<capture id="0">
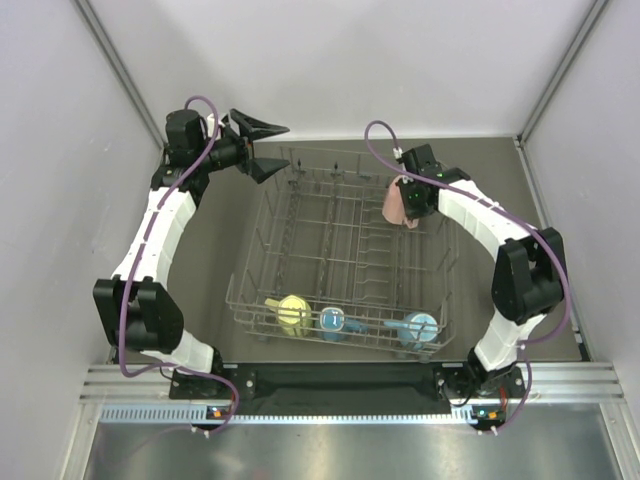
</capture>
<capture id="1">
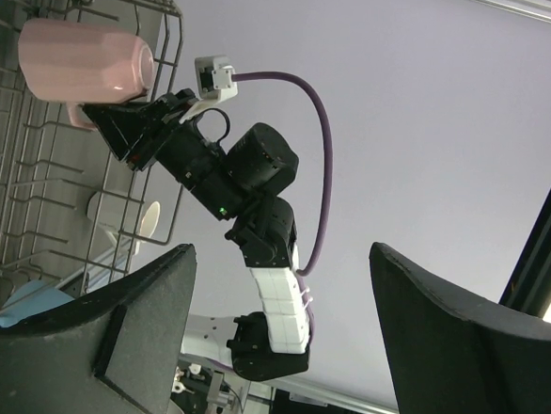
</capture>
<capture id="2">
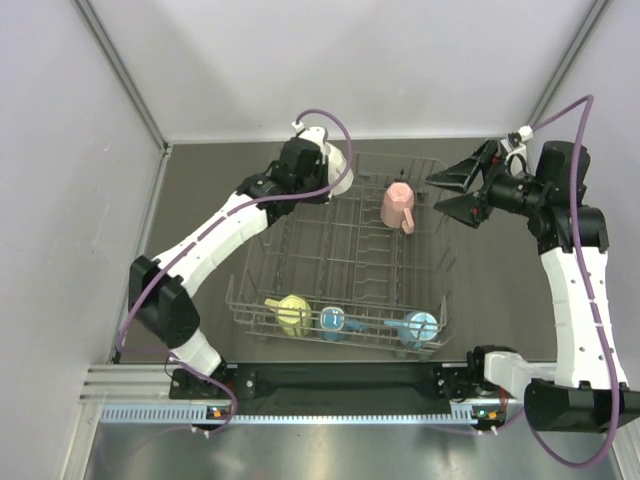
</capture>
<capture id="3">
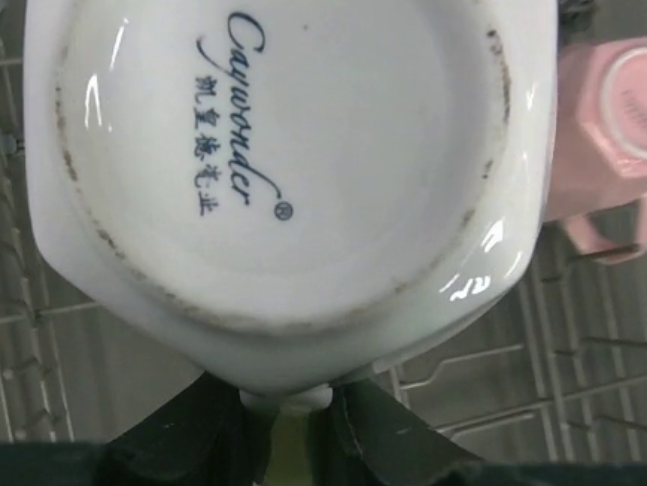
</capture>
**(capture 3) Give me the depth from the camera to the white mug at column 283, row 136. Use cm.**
Approx. 7.2 cm

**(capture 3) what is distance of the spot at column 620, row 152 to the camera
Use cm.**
Approx. 24.5 cm

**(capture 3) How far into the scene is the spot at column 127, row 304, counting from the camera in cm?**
Approx. 7.3 cm

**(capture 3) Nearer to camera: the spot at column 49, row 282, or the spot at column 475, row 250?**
The spot at column 475, row 250

